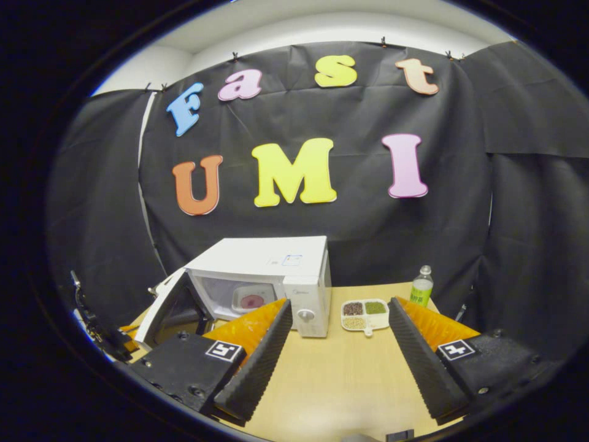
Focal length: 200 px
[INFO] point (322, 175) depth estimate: 79.2 centimetres.
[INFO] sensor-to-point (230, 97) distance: 74.1 centimetres.
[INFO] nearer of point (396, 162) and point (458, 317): Point (396, 162).
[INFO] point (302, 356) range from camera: 41.2 centimetres.
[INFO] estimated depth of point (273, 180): 84.0 centimetres.
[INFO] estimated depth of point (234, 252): 64.1 centimetres.
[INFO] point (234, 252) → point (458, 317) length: 142.7 centimetres.
